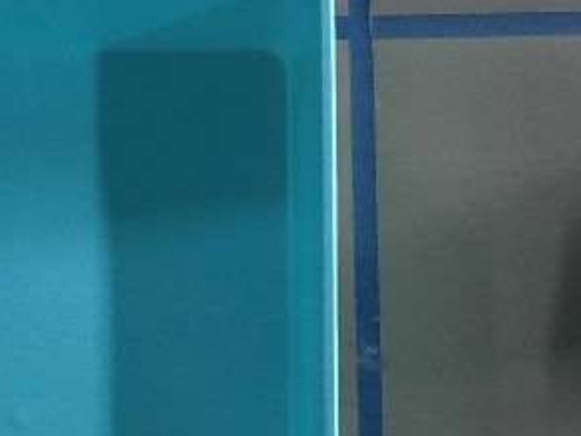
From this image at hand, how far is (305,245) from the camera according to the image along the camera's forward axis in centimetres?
34.3

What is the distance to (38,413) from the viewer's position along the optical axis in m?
0.371

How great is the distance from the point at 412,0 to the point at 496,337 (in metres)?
0.142

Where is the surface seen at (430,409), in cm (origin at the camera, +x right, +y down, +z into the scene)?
(5.7, 7.8, 38.0)

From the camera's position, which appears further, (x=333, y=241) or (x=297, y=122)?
(x=297, y=122)

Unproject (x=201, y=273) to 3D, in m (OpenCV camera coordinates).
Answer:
(-0.036, 0.023, 0.374)

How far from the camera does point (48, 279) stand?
0.371 m

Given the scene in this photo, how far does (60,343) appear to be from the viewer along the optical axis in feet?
1.219

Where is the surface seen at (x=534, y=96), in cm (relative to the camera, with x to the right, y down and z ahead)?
(10.0, -5.0, 38.2)

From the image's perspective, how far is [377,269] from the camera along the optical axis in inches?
14.95

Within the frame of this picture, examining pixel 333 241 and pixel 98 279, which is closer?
pixel 333 241

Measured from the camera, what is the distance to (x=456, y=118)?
0.381m

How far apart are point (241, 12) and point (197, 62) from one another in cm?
5.2

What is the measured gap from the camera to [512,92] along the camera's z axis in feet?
1.253

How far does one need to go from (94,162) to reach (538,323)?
0.631 ft

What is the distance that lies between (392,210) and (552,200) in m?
0.066

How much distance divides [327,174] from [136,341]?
5.28 inches

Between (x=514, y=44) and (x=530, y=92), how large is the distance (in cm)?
2.1

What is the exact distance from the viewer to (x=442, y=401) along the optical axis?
38.1cm

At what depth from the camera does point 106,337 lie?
1.222 ft

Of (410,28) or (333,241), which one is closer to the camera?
(333,241)
